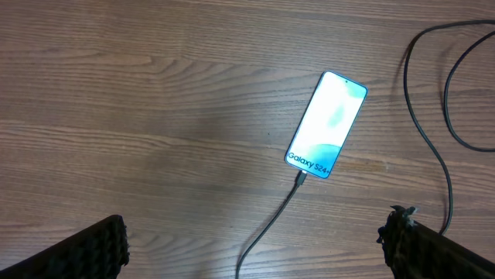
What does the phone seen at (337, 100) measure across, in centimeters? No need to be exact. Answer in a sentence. The span of the phone seen at (337, 100) from edge to edge is 8 cm.
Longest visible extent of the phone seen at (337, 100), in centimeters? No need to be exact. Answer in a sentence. The estimated length of the phone seen at (337, 100) is 16 cm.
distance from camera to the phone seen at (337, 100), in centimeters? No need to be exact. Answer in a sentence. From the lens, the phone seen at (337, 100) is about 39 cm away.
